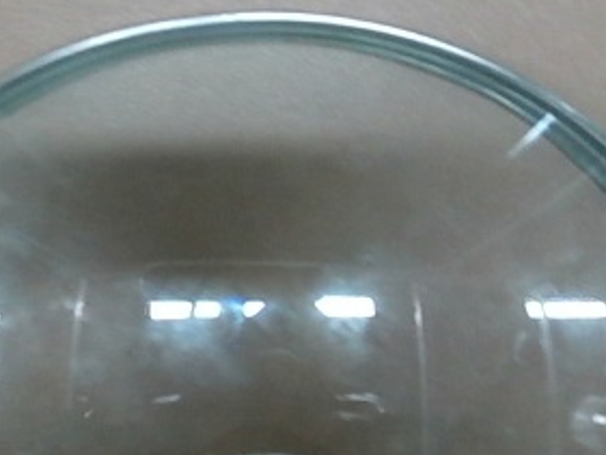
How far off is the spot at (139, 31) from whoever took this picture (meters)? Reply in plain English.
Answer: The z-distance from the camera to the spot at (139, 31) is 0.178 meters.
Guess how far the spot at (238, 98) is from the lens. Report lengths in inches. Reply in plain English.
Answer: In camera coordinates, the spot at (238, 98) has a depth of 7.2 inches.
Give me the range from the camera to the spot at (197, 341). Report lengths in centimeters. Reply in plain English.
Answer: The spot at (197, 341) appears at a camera distance of 18.9 centimeters.
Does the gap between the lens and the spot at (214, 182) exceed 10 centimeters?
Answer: yes
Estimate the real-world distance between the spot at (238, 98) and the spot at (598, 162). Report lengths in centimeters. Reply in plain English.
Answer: A string stretched from the spot at (238, 98) to the spot at (598, 162) would measure 8.1 centimeters.
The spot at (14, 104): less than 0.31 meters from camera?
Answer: yes
